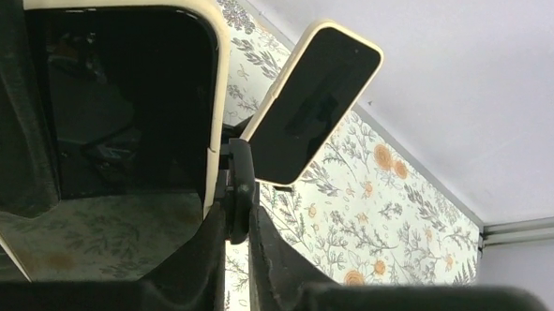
### Along the gripper's forward direction, how far do the fingertips have left to the phone seen at <330, 69>?
(A) 8 centimetres (B) 18 centimetres (C) 39 centimetres
(B) 18 centimetres

### State the lateral offset of the phone seen at <330, 69> with respect to the gripper tips.
(A) left: 7 centimetres (B) right: 7 centimetres
(B) right: 7 centimetres

